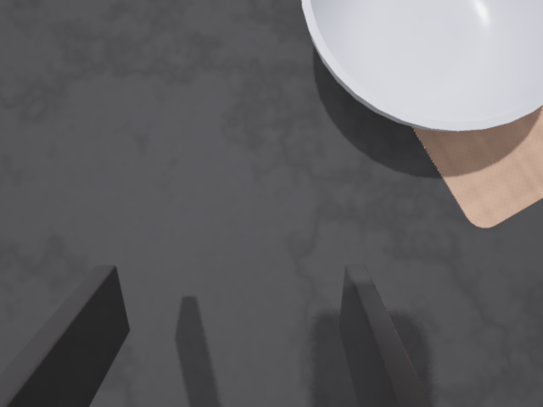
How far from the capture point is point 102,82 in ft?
0.466

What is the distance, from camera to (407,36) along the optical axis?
14.1 cm

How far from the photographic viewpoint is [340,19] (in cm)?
13.8

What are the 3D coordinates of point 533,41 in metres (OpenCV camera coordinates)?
(0.103, -0.064, 0.127)

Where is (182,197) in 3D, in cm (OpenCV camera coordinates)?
(-3.7, -0.2, 13.7)

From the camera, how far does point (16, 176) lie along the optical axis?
0.137 meters

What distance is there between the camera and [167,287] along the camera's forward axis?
0.434ft

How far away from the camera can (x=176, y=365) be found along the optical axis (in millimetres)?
129

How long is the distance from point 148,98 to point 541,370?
197 millimetres

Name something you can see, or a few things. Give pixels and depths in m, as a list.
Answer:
- bowl (450, 56): 0.140 m

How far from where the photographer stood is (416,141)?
14.0cm

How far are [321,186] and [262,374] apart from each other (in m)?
0.078

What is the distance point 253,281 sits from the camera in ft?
0.435

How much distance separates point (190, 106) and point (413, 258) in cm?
11.4

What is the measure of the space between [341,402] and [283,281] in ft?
0.170
